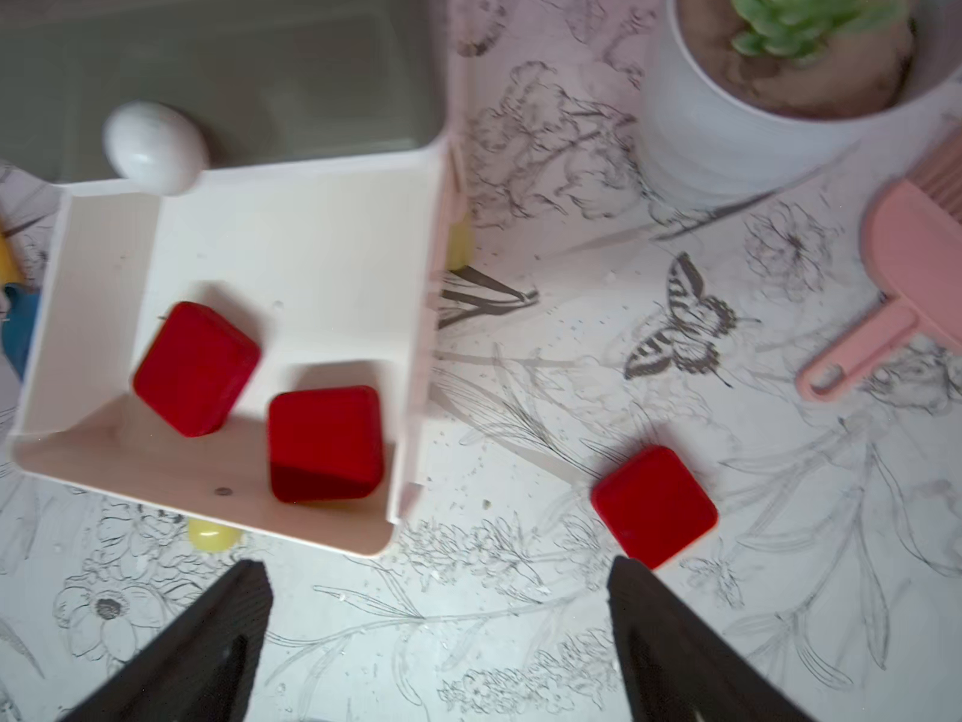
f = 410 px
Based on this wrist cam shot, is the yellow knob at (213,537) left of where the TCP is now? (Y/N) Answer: Y.
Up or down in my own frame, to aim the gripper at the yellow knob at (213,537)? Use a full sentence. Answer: In the tool frame, pointing straight at the yellow knob at (213,537) requires the gripper to move down.
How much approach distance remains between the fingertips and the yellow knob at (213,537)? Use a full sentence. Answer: The forward distance from the fingertips along the gripper's pointing direction to the yellow knob at (213,537) is 3.1 in.
